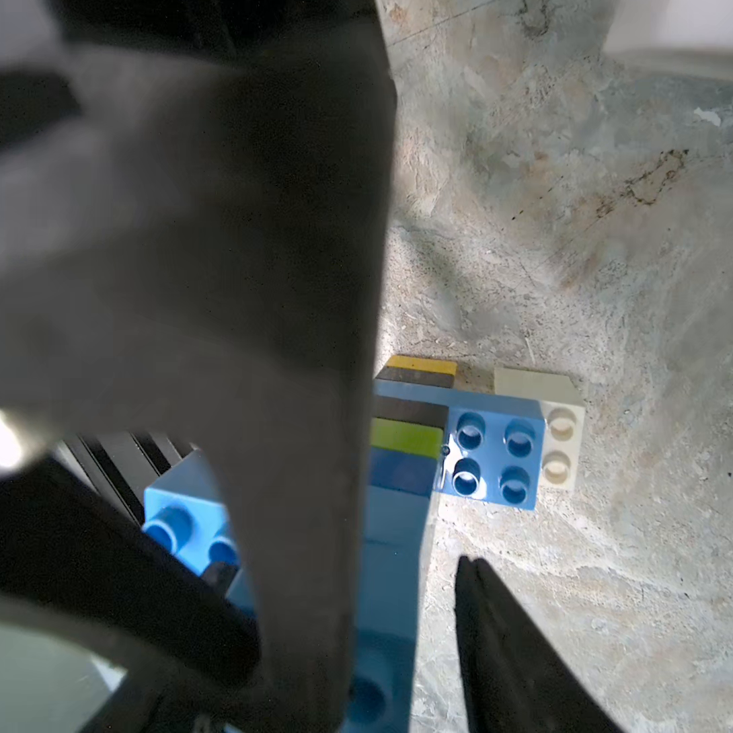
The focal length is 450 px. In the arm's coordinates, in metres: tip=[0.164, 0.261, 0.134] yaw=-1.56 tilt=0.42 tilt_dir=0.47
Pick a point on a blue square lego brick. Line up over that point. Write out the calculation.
Blue square lego brick: at (496, 426)
Spot straight below the gripper: (394, 411)
Error right in the picture ≈ 0.040 m
Error up in the picture ≈ 0.014 m, ignoring height (the point only appears below the landing spot because of the viewpoint)
Picture right, in the arm's axes = (cos(yaw), sin(yaw)) = (cos(-1.56), sin(-1.56)) = (0.011, -1.000)
Picture up, in the arm's axes = (-sin(yaw), cos(yaw)) = (1.000, 0.011)
Move = error right * picture right + error up * picture up = 0.040 * (0.011, -1.000) + 0.014 * (1.000, 0.011) = (0.014, -0.040) m
New position = tip + move = (0.164, 0.261) + (0.014, -0.040) = (0.178, 0.221) m
Length of the move = sqrt(0.014^2 + (-0.040)^2) = 0.042 m
Lined up to begin with (within 0.02 m)? 0.042 >= 0.02, so no
